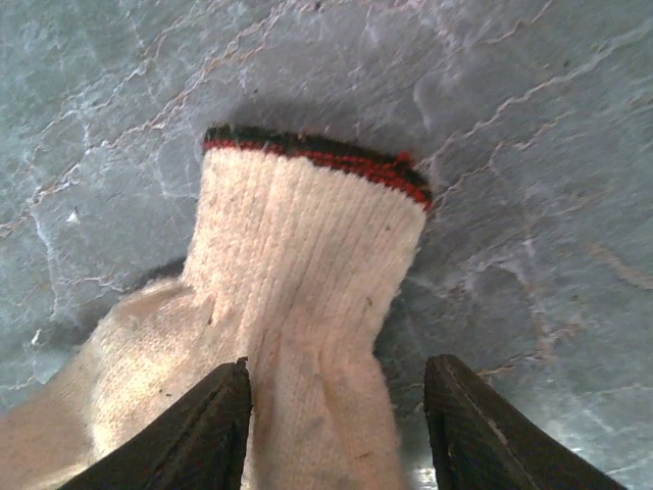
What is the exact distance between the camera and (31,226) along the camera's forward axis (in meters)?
0.141

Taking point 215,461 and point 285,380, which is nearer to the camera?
point 215,461

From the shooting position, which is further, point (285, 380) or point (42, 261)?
point (42, 261)

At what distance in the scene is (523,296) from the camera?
0.328ft

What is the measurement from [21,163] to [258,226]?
0.100m

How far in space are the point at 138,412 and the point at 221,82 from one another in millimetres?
97

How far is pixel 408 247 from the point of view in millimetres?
103

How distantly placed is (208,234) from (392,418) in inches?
2.73

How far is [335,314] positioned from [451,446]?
4.1cm

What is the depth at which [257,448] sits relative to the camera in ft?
0.310

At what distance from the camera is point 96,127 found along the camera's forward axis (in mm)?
132

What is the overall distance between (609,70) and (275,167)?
85mm

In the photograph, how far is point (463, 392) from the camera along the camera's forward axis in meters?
0.070

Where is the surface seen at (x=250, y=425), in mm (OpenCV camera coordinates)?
(-18, 44, 95)

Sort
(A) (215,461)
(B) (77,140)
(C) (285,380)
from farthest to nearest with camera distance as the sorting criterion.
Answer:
1. (B) (77,140)
2. (C) (285,380)
3. (A) (215,461)

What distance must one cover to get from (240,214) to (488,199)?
0.216 feet

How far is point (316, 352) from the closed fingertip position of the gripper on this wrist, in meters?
0.008

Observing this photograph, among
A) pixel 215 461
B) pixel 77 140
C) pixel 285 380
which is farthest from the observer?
pixel 77 140

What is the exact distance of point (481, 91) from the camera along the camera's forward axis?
0.331 feet

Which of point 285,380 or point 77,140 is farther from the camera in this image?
point 77,140

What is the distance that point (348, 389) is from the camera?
0.321ft

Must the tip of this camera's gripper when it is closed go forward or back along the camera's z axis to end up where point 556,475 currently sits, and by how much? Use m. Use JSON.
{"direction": "back", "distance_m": 0.048}

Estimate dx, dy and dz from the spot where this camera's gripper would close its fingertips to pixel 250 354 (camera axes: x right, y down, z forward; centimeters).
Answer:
(-2.0, -0.4, 0.8)

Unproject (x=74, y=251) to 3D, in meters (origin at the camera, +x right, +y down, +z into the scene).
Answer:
(-0.086, 0.003, 0.136)

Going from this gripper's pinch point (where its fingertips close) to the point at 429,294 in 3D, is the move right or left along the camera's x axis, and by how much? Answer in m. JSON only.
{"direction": "right", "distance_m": 0.027}

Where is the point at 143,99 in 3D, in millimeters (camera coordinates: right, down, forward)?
(-58, -46, 127)

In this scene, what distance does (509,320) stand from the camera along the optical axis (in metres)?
0.101
